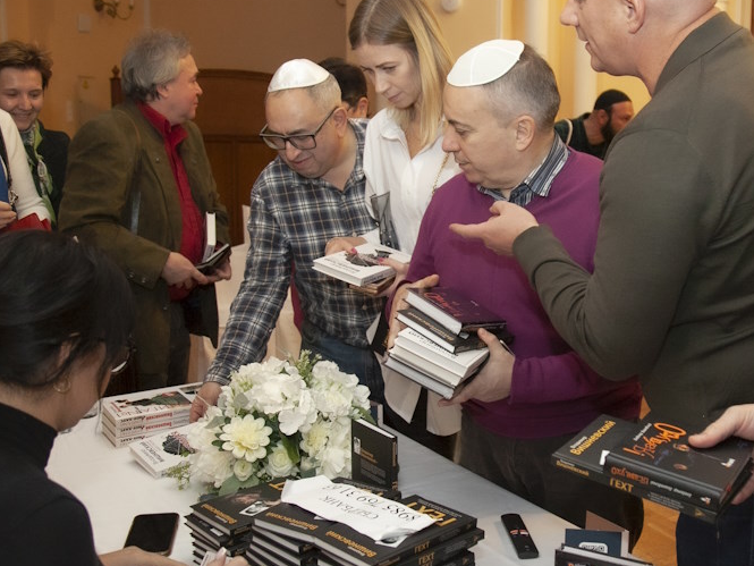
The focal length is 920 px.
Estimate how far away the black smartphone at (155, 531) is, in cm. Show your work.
Opposite edges: (127, 534), (176, 534)
Physical size across the view ~ 9.5 cm
Size in the image = 176 - 127 = 49 px
Depth = focal length * physical size / size in the image = 920 * 9.5 / 49 = 178.4 cm
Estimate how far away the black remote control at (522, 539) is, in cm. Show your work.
Opposite edges: (508, 512), (530, 559)
Physical size across the view ~ 9.9 cm
Size in the image = sqrt((530 - 508)**2 + (559 - 512)**2) = 52 px
Depth = focal length * physical size / size in the image = 920 * 9.9 / 52 = 175.2 cm
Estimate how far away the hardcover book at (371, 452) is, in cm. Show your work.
Opposite edges: (372, 422), (371, 489)
Physical size across the view ~ 13.5 cm
Size in the image = sqrt((372 - 371)**2 + (489 - 422)**2) = 67 px
Depth = focal length * physical size / size in the image = 920 * 13.5 / 67 = 185.4 cm
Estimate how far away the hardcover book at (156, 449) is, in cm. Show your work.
Opposite edges: (136, 463), (190, 445)
Physical size across the view ~ 13.3 cm
Size in the image = sqrt((190 - 136)**2 + (463 - 445)**2) = 57 px
Depth = focal length * physical size / size in the image = 920 * 13.3 / 57 = 214.7 cm
